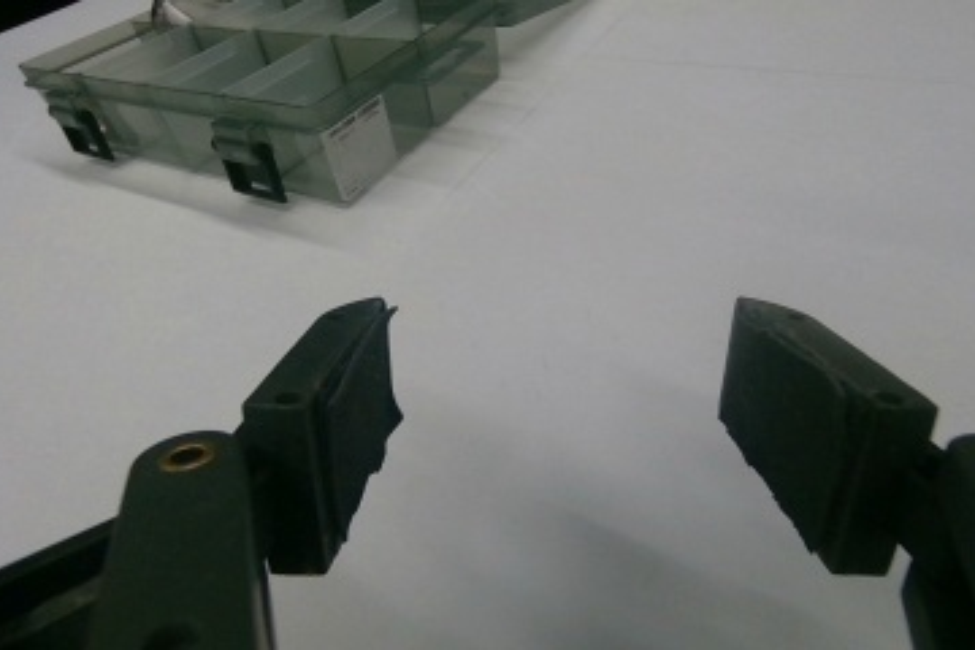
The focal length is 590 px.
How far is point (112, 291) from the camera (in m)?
0.212
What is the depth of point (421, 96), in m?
0.247
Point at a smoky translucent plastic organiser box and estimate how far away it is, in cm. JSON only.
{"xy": [274, 125], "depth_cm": 21.1}
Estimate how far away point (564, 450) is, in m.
0.143
